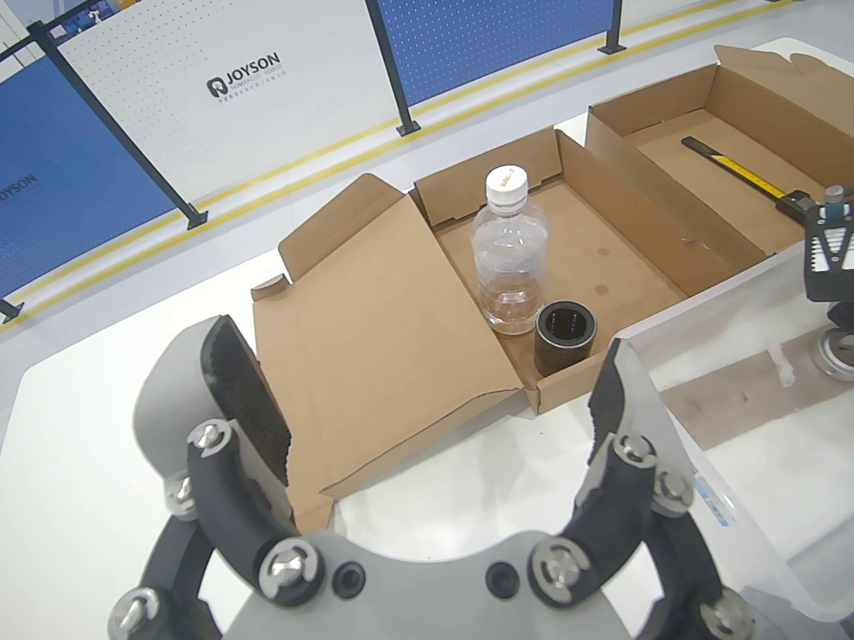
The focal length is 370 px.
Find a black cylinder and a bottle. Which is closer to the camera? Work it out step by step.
Black cylinder: pixel (564, 326), depth ≈ 33.8 cm
Bottle: pixel (509, 228), depth ≈ 29.2 cm
Compare the depths: 29.2 < 33.8
Closer to the camera: bottle
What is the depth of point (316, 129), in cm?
218.6
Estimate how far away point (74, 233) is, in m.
2.142
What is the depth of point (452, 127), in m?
2.166
